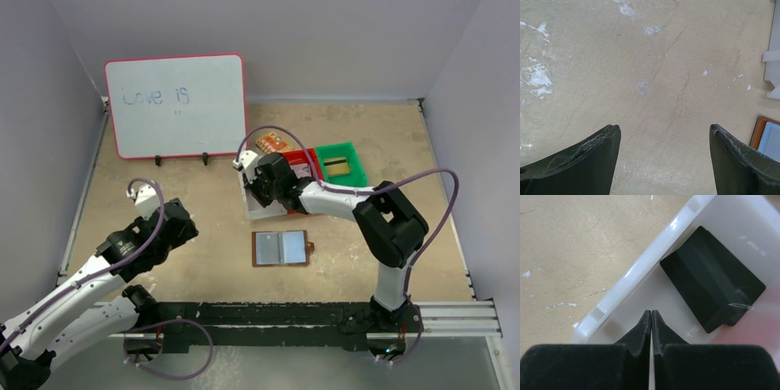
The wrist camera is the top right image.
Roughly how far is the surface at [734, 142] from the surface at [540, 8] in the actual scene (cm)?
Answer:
Approx. 23.9 cm.
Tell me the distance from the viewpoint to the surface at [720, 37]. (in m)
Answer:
Approx. 0.289 m.
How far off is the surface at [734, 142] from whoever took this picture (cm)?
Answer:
Approx. 10.3 cm.
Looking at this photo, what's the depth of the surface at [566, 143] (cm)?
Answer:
Approx. 26.1 cm.
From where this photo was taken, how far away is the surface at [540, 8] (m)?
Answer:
Approx. 0.245 m.
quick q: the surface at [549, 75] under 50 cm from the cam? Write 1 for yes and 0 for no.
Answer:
1
